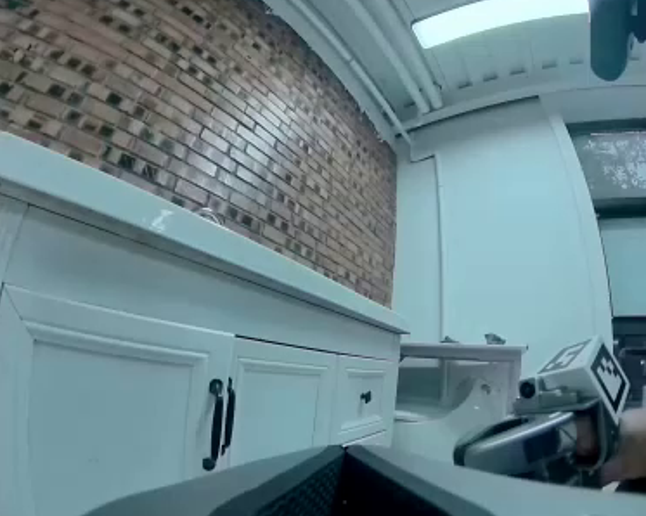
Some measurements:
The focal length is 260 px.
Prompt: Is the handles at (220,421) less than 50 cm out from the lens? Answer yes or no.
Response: Yes.

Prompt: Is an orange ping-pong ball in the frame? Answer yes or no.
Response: No.

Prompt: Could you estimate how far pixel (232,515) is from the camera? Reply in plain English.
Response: The depth is 4.1 cm.

